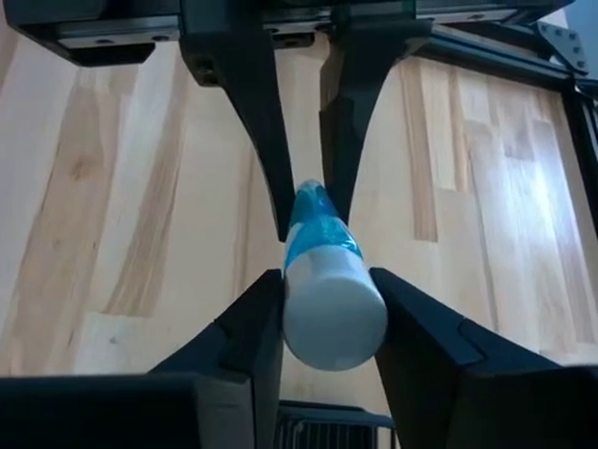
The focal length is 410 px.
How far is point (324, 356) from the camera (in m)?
0.09
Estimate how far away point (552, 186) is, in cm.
40.5
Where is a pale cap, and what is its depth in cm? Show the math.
Pixel: (333, 313)
Endpoints: (335, 246), (335, 369)
Apparent size = 369 − 246 = 123 px
True size ≈ 2.7 cm
Depth = focal length × true size / apparent size = 410 × 2.7 / 123 = 9.0 cm
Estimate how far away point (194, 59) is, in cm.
13.6
